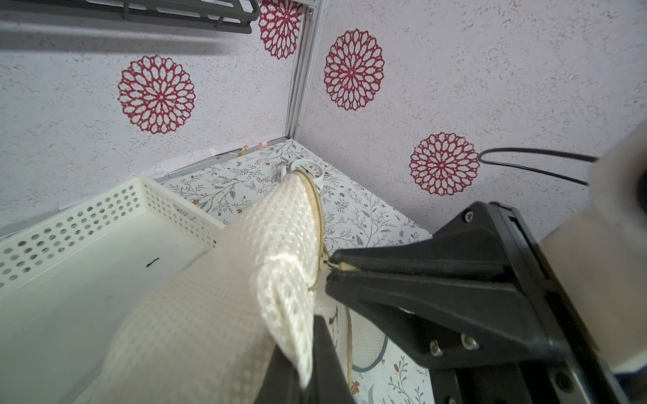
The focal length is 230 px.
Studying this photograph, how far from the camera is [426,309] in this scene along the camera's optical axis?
0.313 feet

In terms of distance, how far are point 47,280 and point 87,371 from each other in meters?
0.162

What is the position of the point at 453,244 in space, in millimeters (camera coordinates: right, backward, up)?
(69, -108, -20)

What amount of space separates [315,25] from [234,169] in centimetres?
47.1

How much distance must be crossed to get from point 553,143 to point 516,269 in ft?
1.951

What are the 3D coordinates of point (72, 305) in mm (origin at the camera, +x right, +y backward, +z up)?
(-352, -338, -148)

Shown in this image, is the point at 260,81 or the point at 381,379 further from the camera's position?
the point at 260,81

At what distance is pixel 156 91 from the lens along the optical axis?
1.665 feet

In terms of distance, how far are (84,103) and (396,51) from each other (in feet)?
2.321

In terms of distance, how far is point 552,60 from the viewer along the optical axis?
44.0cm

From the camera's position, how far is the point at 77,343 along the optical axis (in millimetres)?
310

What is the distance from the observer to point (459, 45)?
51.4 cm

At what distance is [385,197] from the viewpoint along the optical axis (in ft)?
2.529

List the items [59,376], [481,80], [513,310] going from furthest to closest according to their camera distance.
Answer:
[481,80] > [59,376] > [513,310]

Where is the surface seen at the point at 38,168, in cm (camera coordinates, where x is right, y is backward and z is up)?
(-51.4, -43.1, 5.6)

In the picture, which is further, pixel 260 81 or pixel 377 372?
pixel 260 81

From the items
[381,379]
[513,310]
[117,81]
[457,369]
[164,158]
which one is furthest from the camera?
[164,158]

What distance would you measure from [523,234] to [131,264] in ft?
1.696

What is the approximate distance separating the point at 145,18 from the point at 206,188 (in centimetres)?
32.9

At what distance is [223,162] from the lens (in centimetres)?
66.9

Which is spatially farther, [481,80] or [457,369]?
[481,80]

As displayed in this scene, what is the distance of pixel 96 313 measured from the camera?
339mm

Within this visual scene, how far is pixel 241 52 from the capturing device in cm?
59.9
